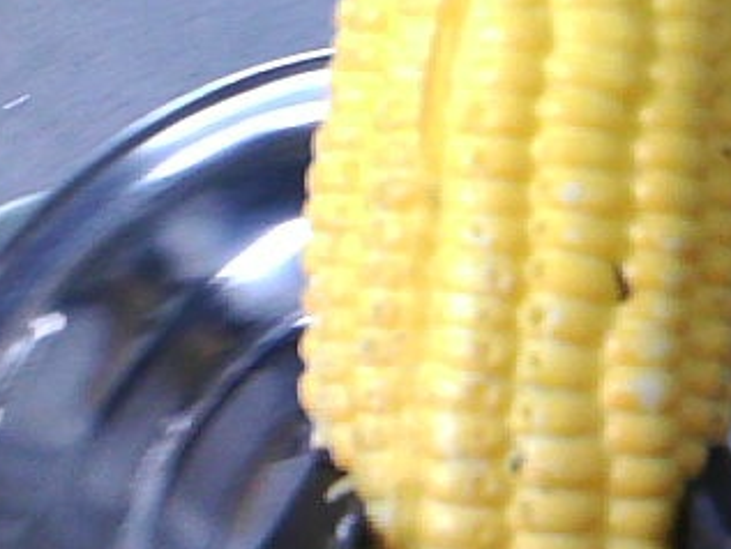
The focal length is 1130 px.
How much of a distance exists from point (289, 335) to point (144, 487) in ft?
0.211

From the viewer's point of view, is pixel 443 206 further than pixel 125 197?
No

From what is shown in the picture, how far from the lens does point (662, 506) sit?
9.0cm

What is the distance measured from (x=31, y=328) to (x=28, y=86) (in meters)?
0.328

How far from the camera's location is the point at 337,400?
10.0 centimetres

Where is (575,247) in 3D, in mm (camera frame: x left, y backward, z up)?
(-17, -88, 2)

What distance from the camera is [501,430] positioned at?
89 millimetres

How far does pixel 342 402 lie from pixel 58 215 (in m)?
0.271

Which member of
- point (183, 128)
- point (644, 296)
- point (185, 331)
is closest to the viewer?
point (644, 296)

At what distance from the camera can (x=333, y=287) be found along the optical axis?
0.102 m

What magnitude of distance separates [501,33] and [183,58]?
0.527 m

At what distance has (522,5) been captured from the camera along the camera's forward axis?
0.293 ft

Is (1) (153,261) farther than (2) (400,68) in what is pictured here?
Yes

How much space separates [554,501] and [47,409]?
28.9 centimetres

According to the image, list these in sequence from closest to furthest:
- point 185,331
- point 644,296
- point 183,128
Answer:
point 644,296
point 183,128
point 185,331

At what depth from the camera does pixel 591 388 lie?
0.291 ft

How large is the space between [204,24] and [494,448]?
54.7cm

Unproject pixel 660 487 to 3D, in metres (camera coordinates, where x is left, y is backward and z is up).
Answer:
(-0.024, -0.089, -0.017)

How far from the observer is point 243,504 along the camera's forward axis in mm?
361

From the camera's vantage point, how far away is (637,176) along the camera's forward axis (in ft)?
0.293

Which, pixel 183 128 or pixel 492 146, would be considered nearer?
pixel 492 146

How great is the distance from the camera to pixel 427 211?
0.092 meters

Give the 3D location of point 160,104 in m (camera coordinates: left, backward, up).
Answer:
(0.103, -0.584, 0.086)
